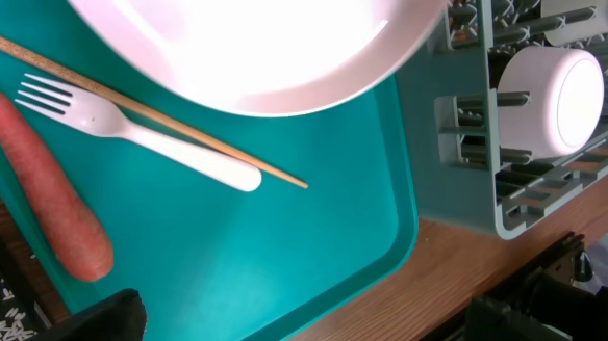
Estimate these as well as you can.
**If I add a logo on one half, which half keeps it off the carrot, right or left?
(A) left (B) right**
(B) right

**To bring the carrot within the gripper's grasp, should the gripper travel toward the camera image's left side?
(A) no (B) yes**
(B) yes

